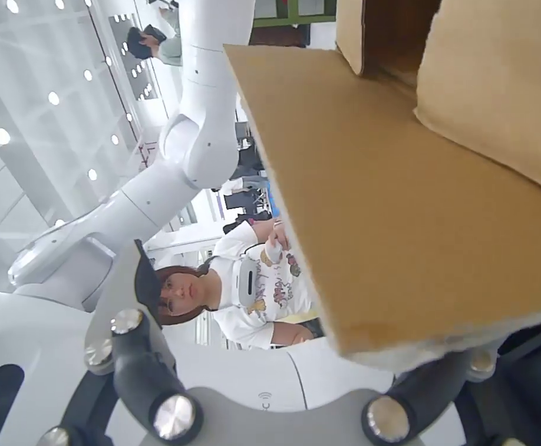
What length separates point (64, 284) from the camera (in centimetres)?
39.6

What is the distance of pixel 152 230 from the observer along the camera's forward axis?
466mm

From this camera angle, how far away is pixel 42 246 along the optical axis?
403 millimetres

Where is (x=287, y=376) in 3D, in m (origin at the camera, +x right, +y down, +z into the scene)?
(0.017, 0.172, 0.309)

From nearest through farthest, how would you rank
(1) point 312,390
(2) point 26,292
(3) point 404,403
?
1. (3) point 404,403
2. (1) point 312,390
3. (2) point 26,292

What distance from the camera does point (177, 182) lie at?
45.6 centimetres

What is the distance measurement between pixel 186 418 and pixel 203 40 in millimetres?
400

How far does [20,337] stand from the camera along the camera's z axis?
257 millimetres

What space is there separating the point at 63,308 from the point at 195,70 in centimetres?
32.8

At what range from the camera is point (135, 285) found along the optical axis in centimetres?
9.9

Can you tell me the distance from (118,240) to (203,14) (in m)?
0.33

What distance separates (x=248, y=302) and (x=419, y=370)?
2.822 ft

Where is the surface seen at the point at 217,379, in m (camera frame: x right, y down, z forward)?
(-0.057, 0.163, 0.293)

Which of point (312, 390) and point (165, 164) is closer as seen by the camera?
point (312, 390)

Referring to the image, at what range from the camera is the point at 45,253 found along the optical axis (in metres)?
0.40

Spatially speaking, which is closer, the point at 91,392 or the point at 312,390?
the point at 91,392

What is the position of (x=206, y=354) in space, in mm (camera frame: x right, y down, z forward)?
(-74, 147, 316)

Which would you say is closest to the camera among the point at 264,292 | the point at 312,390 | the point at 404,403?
the point at 404,403

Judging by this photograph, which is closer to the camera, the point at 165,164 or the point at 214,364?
the point at 214,364

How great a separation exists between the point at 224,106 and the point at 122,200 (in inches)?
8.30

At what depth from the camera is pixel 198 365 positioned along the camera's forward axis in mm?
303

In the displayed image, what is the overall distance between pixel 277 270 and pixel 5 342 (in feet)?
2.55

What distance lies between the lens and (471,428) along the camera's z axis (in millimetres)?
66
